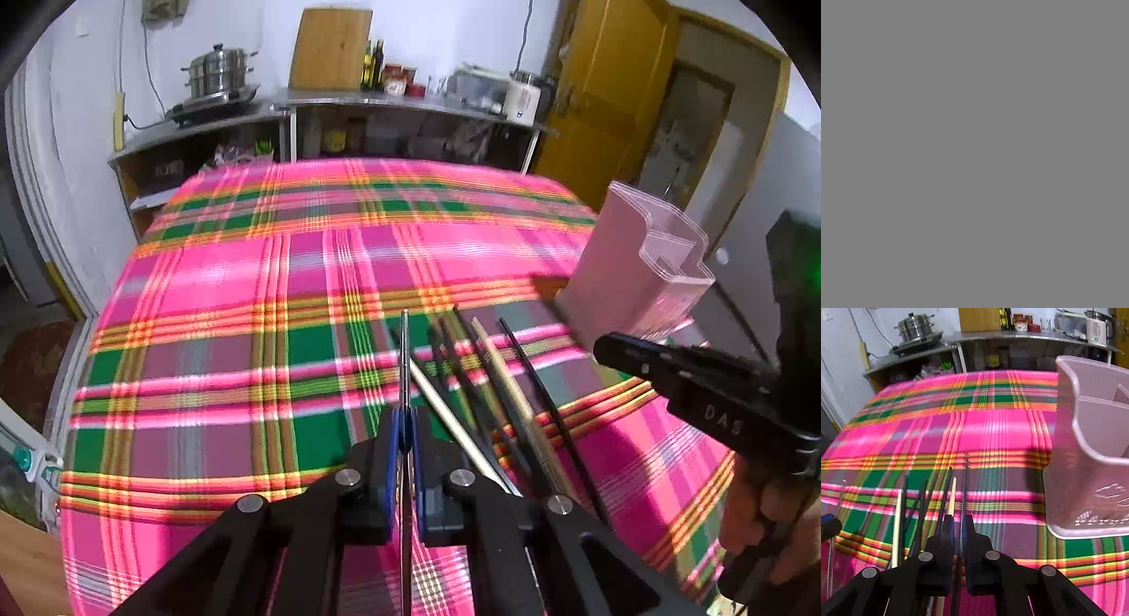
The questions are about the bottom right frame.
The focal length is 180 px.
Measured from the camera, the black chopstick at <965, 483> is 8.7 inches away.
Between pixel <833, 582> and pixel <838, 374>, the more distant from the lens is pixel <838, 374>.
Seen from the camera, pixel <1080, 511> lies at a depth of 5.0 inches.
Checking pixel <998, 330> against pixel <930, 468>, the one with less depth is pixel <930, 468>.
